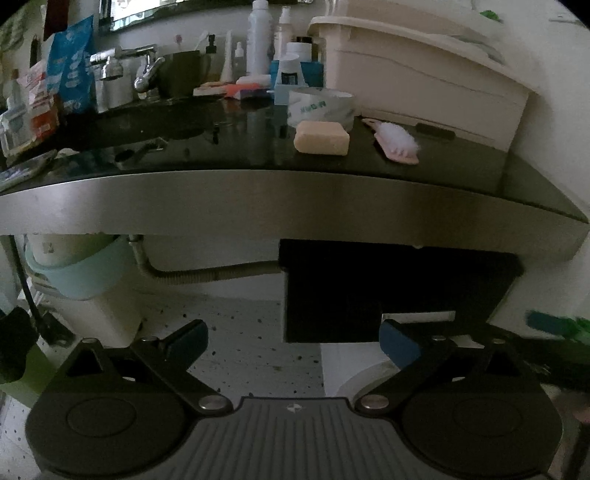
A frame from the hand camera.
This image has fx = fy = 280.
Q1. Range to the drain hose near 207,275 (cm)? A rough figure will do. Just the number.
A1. 69

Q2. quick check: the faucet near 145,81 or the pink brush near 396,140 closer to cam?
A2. pink brush

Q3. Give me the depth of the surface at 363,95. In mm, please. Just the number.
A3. 349

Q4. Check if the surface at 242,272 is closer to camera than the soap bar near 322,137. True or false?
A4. false

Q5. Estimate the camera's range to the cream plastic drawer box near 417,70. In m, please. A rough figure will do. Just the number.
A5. 0.31

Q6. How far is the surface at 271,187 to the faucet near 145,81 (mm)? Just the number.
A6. 519

